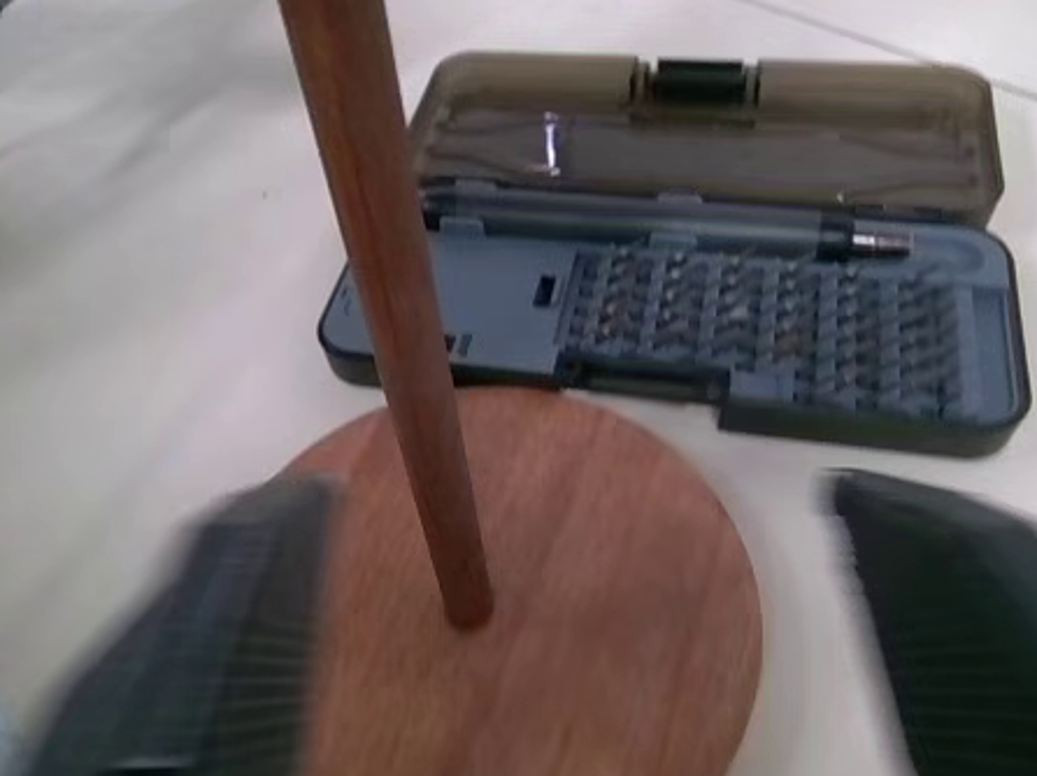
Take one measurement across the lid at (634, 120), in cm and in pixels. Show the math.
Real size ≈ 20.9 cm
Edges: (420, 104), (995, 148)
Apparent size = √((995 - 420)² + (148 - 104)²) = 577 px
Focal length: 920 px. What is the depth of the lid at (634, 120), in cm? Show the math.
Distance from the camera = focal length × real size / apparent size = 920 × 20.9 / 577 = 33.3 cm
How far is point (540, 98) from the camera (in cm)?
35.9
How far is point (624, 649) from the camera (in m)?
0.218
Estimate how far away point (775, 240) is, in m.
0.277
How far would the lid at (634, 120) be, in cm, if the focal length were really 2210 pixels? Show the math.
Distance from the camera = focal length × real size / apparent size = 2210 × 20.9 / 577 = 80.1 cm
